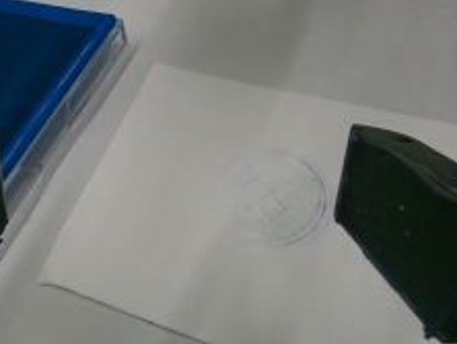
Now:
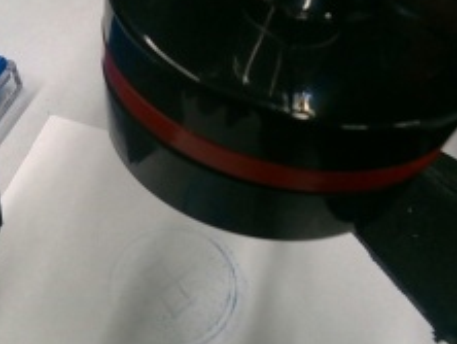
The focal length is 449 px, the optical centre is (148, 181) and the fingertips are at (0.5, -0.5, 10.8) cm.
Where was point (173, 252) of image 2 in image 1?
[268, 170]
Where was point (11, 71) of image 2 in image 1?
[119, 27]
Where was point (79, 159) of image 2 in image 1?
[182, 98]
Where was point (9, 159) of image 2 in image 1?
[120, 101]
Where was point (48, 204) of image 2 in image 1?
[156, 136]
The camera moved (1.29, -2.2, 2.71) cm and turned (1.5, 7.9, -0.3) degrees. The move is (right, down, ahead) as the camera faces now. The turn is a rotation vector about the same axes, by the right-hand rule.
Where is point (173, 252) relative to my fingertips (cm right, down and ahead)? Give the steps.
Match in image 1: (268, 170)
Lens distortion: small
With the camera's turn undone = (268, 170) rotated by (-1.5, -7.9, 0.3) degrees = (204, 182)
Disparity in y = 182 - 252 = -70 px
Pixels from centre = 182 - 181 = 1 px
Depth = (focal length * move down - pixels from centre * move ahead) / disparity = (449 * (-2.2) - 1 * 2.71) / (-70) = (-987.8 - 2.71) / (-70) = -990.51 / (-70) = 14.2 cm
Right of the camera = (x - centre x) * depth / focal length = (173 - 148) * 14.2 / 449 = 0.8 cm
Down from the camera = (y - centre y) * depth / focal length = (252 - 181) * 14.2 / 449 = 2.2 cm
From the fingertips = (right, down, depth) - fingertips = (0.8, 2.2, 14.2) - (0.5, -0.5, 10.8) = (0.3, 2.7, 3.4) cm
Between the fingers? no
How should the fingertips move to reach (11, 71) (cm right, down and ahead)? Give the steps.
Match in image 1: (119, 27)
Lens distortion: small
With the camera's turn undone = (119, 27) rotated by (-1.5, -7.9, 0.3) degrees = (57, 37)
Disparity in x = 57 - 11 = 46 px
Pixels from centre = 57 - 148 = -91 px
Depth = (focal length * move right - pixels from centre * move ahead) / disparity = (449 * 1.29 - (-91) * 2.71) / 46 = (579.21 - (-246.61)) / 46 = 825.82 / 46 = 18.0 cm
Right of the camera = (x - centre x) * depth / focal length = (11 - 148) * 18.0 / 449 = -5.5 cm
Down from the camera = (y - centre y) * depth / focal length = (71 - 181) * 18.0 / 449 = -4.4 cm
From the fingertips = (right, down, depth) - fingertips = (-5.5, -4.4, 18.0) - (0.5, -0.5, 10.8) = (-6.0, -3.9, 7.2) cm
Between the fingers? no
